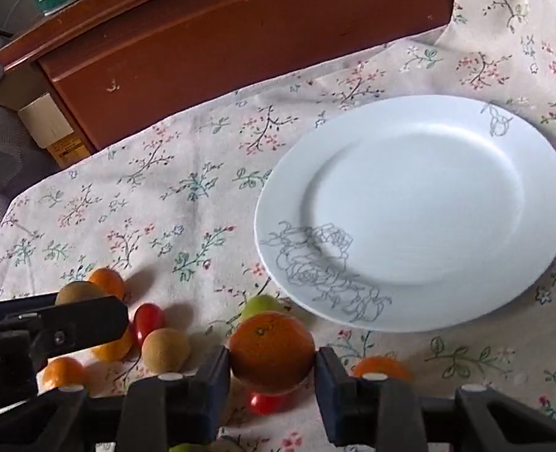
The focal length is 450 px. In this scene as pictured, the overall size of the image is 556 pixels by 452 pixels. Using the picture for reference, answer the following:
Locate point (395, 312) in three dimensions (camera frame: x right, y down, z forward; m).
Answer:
(0.061, 0.044, 0.229)

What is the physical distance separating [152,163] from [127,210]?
0.06 m

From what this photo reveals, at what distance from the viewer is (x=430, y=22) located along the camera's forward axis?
399mm

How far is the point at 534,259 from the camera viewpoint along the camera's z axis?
21.9 centimetres

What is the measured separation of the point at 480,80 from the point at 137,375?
0.35 metres

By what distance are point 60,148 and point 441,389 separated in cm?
62.1

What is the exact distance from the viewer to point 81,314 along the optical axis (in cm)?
13.4

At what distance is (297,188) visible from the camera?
1.066 feet

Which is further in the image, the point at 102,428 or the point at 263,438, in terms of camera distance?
the point at 263,438

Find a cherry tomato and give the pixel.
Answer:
(147, 319)

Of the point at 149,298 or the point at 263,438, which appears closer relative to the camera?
the point at 263,438

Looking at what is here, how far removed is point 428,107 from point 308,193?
12.0cm

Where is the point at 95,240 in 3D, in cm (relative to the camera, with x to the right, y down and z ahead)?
(-16.4, 1.2, 38.9)

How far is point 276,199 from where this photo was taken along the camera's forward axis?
1.049ft

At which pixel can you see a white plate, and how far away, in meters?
(417, 211), 0.282 meters

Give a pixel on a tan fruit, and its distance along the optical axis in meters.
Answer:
(166,349), 0.253 meters

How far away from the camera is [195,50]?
414 mm

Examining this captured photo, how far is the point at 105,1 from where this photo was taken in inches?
13.88

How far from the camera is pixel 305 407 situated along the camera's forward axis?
22.1cm

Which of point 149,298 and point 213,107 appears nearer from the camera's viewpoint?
point 149,298
